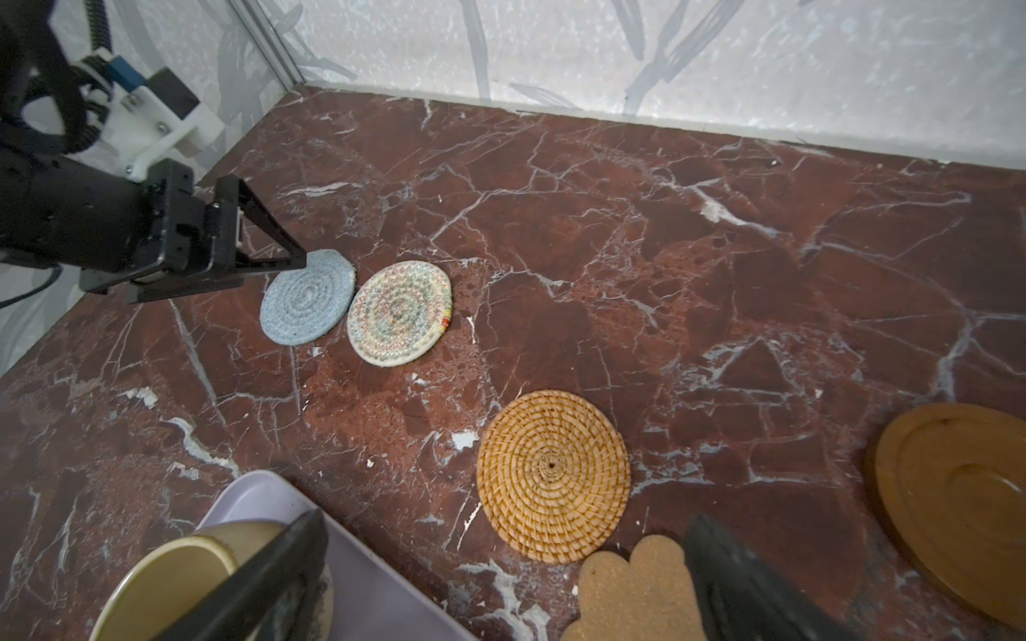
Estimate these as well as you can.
Prompt: Can you see whether the brown coaster at (636, 597) or the rattan coaster at (553, 468) is farther from the camera?
Response: the rattan coaster

Prompt: The rattan coaster at (553, 468) — how wide is it in reality? No need to be exact. Say it as you would aloud.
Response: eleven centimetres

Prompt: Next, the distance between the tray at (382, 610) and the brown coaster at (636, 597). No need to be exact. Say it as you would aloud.
Response: sixteen centimetres

